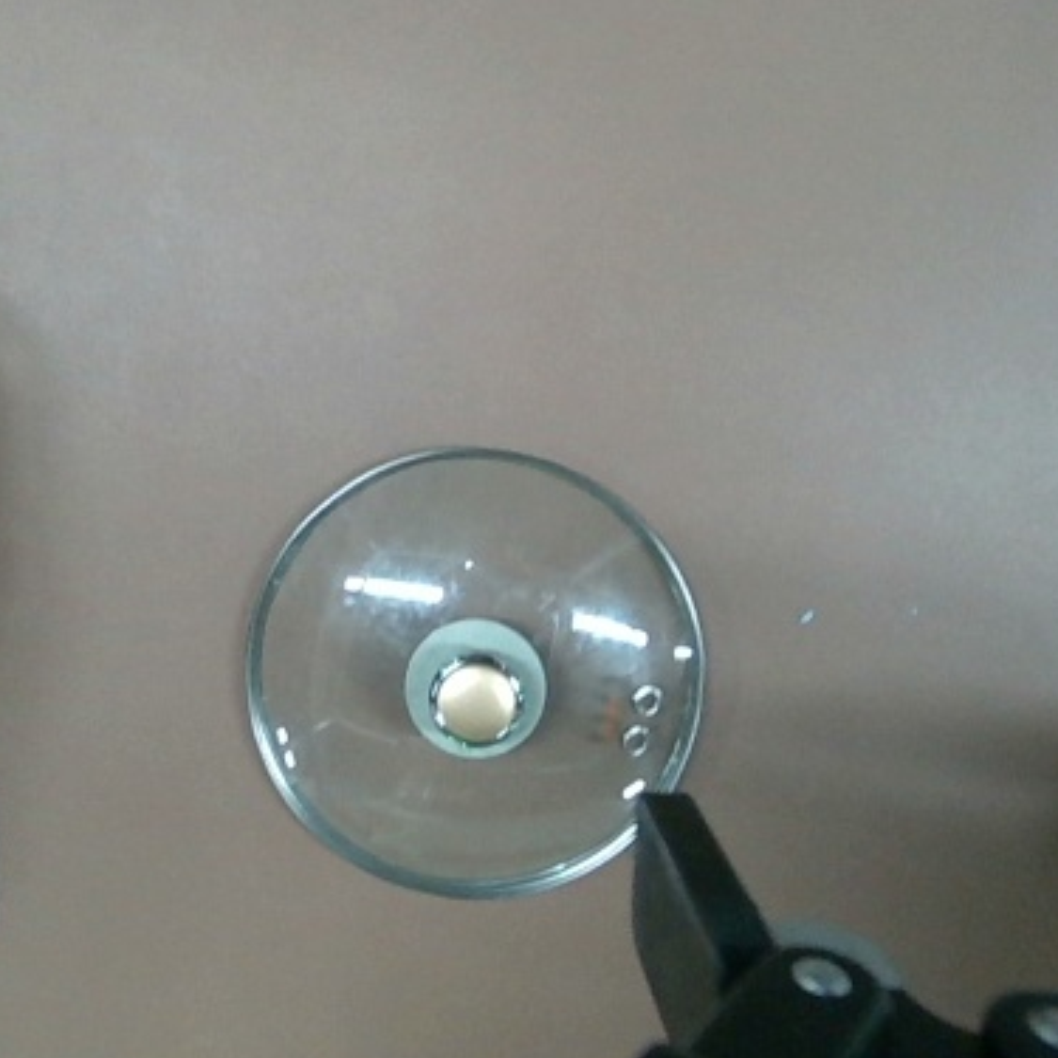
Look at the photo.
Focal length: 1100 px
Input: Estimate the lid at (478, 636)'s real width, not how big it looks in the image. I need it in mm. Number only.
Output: 240
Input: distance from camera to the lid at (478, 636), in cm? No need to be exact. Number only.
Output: 54
